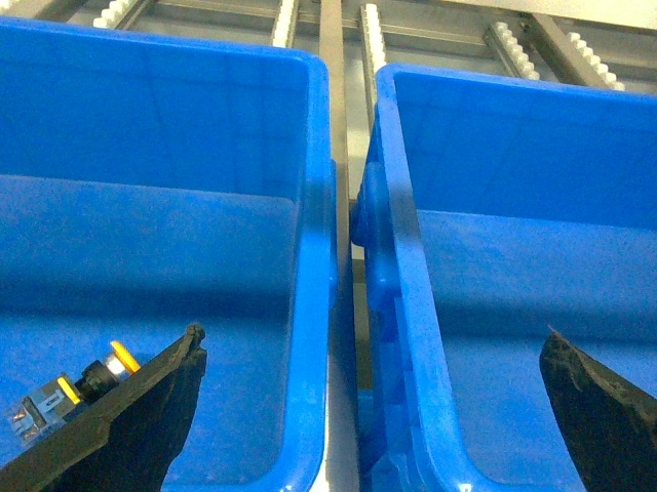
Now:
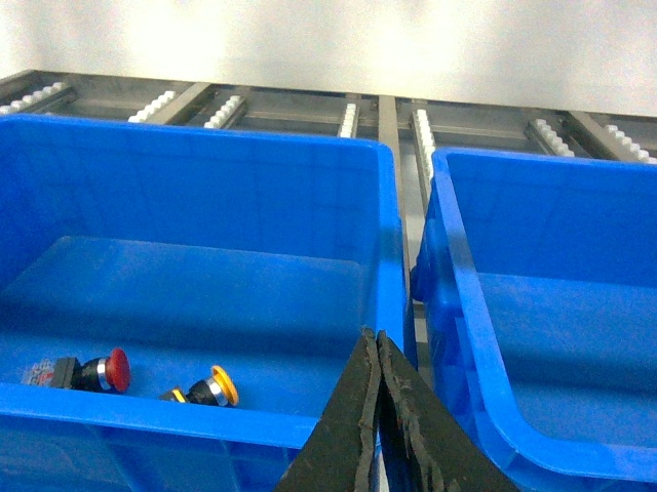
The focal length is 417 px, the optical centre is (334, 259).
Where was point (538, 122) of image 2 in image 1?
[498, 26]
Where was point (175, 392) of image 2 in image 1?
[60, 381]
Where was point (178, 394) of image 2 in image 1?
[64, 384]
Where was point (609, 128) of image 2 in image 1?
[571, 36]
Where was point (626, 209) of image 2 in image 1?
[589, 143]
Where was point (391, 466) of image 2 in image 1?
on the gripper
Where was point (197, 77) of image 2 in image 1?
out of view
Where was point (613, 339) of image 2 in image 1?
[557, 283]
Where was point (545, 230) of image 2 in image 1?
[501, 165]
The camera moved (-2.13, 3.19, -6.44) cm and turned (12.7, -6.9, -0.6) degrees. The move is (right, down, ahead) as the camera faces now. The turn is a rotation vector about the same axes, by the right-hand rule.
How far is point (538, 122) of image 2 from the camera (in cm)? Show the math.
In image 1: (498, 26)
Lens distortion: small
Without the rotation = (498, 26) rotated by (-12.7, 6.9, 0.6) degrees = (543, 129)
Disparity in y = 129 − 122 = 7 px, too small to triangulate
Depth ≈ 94.5 cm
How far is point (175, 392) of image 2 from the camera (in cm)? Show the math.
In image 1: (60, 381)
Lens distortion: small
Without the rotation = (60, 381) rotated by (-12.7, 6.9, 0.6) degrees = (105, 474)
Disparity in y = 474 − 392 = 82 px
Pixels from centre = 474 − 259 = 215 px
Depth = (focal length × move down − pixels from centre × move ahead) ÷ disparity = (417 × 3.19 − 215 × (-6.44)) ÷ 82 = (1330.23 − (-1384.6)) ÷ 82 = 2714.83 ÷ 82 = 33.1 cm
